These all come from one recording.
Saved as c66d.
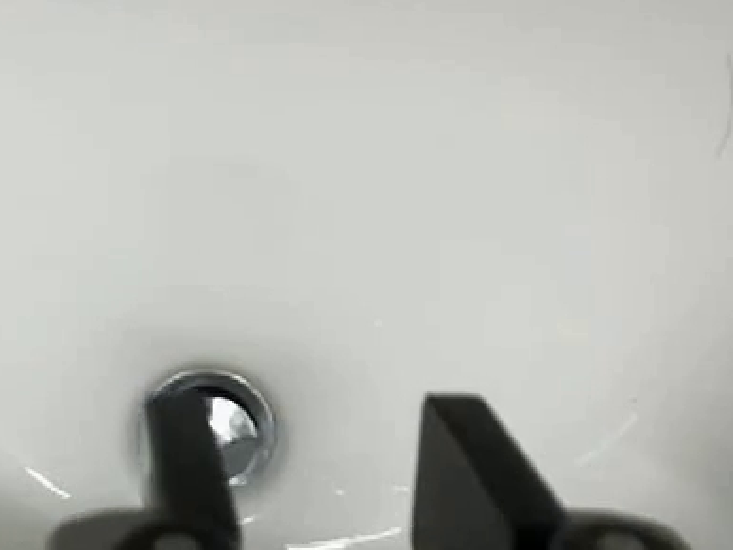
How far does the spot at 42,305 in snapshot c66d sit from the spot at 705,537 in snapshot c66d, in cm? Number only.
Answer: 20.7
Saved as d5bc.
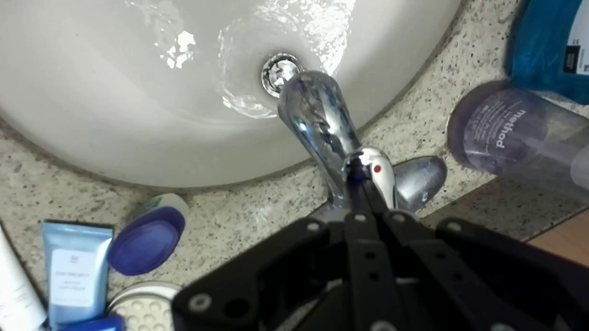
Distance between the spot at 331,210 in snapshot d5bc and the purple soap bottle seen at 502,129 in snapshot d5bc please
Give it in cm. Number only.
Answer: 14.5
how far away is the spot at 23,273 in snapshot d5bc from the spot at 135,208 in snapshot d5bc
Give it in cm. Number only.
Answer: 10.3
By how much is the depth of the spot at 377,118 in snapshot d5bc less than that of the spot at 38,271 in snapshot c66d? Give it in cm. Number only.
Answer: 11.6
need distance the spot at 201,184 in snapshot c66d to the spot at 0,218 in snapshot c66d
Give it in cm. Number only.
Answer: 5.9
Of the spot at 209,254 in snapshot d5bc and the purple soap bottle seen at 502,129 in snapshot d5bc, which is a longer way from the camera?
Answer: spot at 209,254 in snapshot d5bc
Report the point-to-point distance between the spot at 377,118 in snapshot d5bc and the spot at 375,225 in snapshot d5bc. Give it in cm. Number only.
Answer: 18.0
